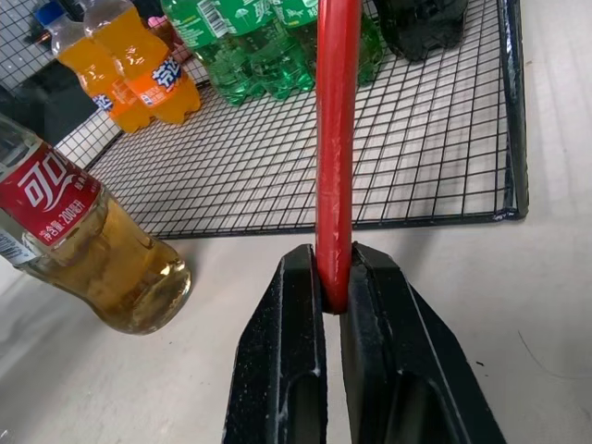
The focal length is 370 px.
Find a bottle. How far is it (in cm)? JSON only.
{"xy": [93, 251], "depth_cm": 18.1}
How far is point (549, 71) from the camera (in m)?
0.20
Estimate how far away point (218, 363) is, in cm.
18.0
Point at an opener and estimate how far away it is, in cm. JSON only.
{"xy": [338, 139], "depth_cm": 7.7}
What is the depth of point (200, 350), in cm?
19.3
